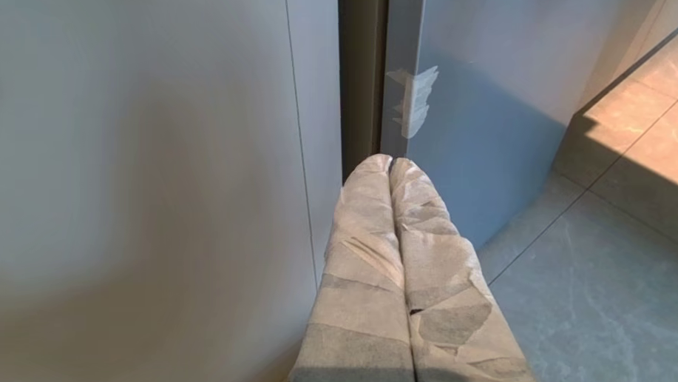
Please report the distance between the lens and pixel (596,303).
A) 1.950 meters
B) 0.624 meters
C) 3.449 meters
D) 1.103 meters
D) 1.103 meters
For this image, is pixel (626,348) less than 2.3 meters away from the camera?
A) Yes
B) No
A) Yes
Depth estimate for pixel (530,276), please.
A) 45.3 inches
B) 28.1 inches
A) 45.3 inches
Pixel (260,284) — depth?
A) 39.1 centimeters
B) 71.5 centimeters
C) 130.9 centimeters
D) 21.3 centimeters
B) 71.5 centimeters
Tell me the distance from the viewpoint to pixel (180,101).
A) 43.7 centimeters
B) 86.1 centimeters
A) 43.7 centimeters
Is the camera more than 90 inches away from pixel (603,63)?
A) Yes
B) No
B) No
